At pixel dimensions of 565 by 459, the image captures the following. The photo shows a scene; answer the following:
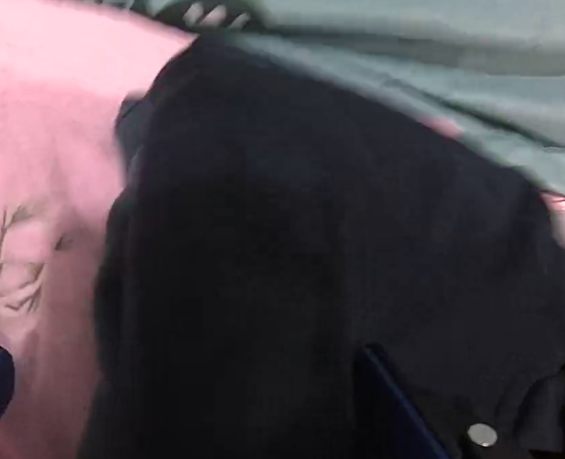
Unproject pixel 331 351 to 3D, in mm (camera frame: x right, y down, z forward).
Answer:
(14, 32, 108)

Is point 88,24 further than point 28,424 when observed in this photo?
Yes

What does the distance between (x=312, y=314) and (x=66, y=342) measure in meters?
0.084

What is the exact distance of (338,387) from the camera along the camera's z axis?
10.5 cm

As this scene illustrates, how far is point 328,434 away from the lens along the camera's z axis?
98 mm

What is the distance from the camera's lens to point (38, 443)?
0.334ft

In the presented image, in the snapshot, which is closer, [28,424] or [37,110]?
[28,424]

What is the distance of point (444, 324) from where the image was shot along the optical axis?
0.433ft

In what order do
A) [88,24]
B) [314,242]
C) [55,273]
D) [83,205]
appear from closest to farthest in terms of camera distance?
1. [314,242]
2. [55,273]
3. [83,205]
4. [88,24]

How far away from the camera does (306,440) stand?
0.096m

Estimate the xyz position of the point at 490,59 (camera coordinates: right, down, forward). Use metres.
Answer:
(0.183, -0.137, 0.301)

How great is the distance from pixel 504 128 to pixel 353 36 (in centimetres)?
18.8

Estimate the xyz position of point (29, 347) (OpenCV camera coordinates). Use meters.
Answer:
(-0.083, 0.041, 0.119)

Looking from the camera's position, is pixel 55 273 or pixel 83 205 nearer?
pixel 55 273

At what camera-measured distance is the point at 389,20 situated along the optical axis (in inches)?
10.38

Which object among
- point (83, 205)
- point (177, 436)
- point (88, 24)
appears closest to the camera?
point (177, 436)

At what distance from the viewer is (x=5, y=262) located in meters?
0.130

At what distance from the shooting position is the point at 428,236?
5.45 inches

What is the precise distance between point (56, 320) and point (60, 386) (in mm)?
24

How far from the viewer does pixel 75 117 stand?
0.583 ft

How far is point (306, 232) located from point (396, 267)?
0.033 m

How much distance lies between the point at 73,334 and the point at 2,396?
0.043 metres

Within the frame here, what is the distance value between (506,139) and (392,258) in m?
0.310
